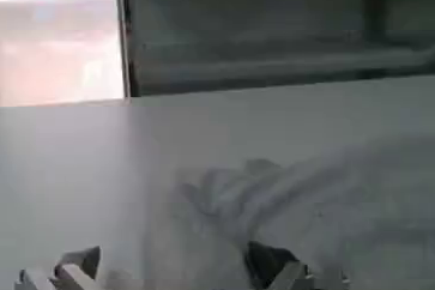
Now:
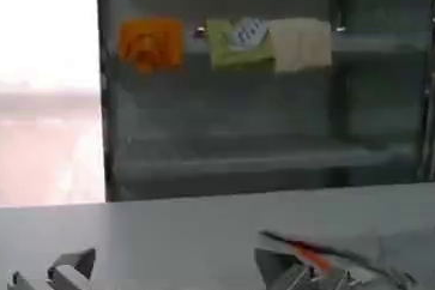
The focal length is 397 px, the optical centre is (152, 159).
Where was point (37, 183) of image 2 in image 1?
[53, 99]
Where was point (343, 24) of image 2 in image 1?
out of view
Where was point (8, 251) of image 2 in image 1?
[46, 142]
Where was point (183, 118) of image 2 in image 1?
[206, 22]
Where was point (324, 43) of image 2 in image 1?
out of view
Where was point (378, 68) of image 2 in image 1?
out of view
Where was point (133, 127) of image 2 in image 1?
[152, 34]
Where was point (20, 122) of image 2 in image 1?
[31, 33]
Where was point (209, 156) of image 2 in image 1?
[236, 60]
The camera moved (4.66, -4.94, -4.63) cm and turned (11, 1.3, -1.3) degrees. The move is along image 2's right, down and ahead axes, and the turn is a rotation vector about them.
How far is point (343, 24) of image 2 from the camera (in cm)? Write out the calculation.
Match in image 1: out of view, so can't triangulate
Depth ≈ 151.5 cm
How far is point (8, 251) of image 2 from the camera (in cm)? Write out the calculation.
Match in image 1: (46, 142)
Lens distortion: small
With the camera's turn undone = (46, 142) rotated by (-11, -1.3, 1.3) degrees = (35, 216)
Shift in y = 216 - 251 = -35 px
Pixels from centre = 216 - 159 = 57 px
Depth = (focal length × move down - pixels from centre × move ahead) / shift = (397 × (-4.94) - 57 × (-4.63)) / (-35) = (-1961.18 - (-263.91)) / (-35) = -1697.27 / (-35) = 48.5 cm
